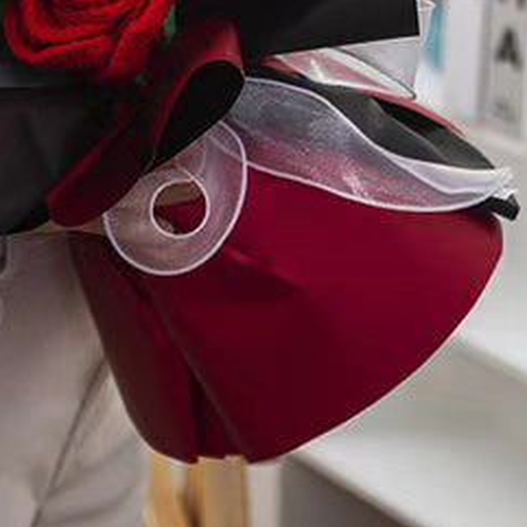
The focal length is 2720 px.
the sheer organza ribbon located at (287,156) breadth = 0.05 meters.
